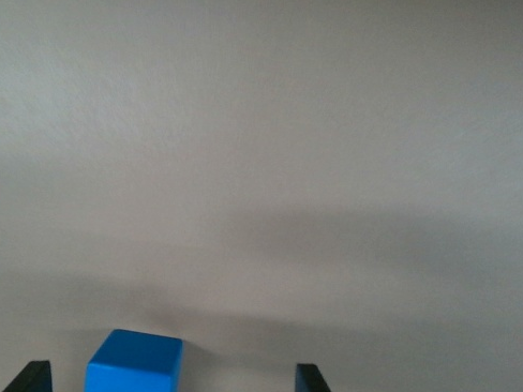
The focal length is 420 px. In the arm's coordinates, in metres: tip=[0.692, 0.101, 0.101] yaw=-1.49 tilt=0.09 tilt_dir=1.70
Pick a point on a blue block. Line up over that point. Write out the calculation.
Blue block: at (131, 389)
Going straight down, the gripper lands at: (200, 298)
Error right in the image ≈ -0.034 m
Error up in the image ≈ -0.037 m
Image right, in the arm's axes = (cos(yaw), sin(yaw)) = (cos(-1.49), sin(-1.49)) = (0.081, -0.997)
Image up, in the arm's axes = (-sin(yaw), cos(yaw)) = (0.997, 0.081)
Move = error right × image right + error up × image up = -0.034 × (0.081, -0.997) + (-0.037) × (0.997, 0.081) = (-0.040, 0.031) m
New position = tip + move = (0.692, 0.101) + (-0.040, 0.031) = (0.652, 0.132) m
Distance to move = √((-0.040)² + 0.031²) = 0.051 m
Lined up to begin with (within 0.02 m)? 0.051 ≥ 0.02, so no
